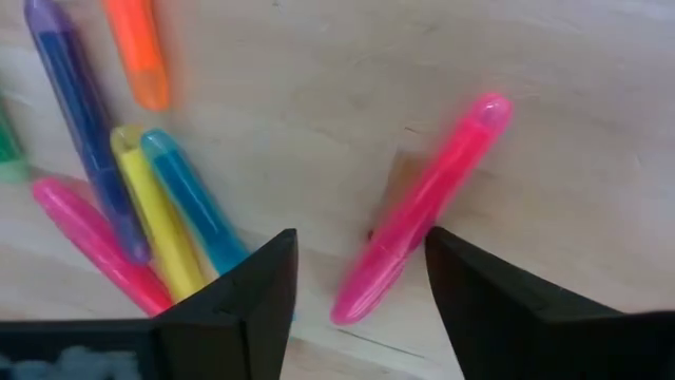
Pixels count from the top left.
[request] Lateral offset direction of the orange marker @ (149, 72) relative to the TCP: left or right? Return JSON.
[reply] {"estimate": "left"}
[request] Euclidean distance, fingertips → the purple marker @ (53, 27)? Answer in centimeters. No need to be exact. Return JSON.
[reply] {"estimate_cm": 11}
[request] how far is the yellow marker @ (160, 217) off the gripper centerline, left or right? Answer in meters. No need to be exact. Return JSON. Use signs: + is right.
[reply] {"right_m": -0.07}
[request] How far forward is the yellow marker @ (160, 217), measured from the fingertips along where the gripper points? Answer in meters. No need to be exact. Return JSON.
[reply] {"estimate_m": 0.01}
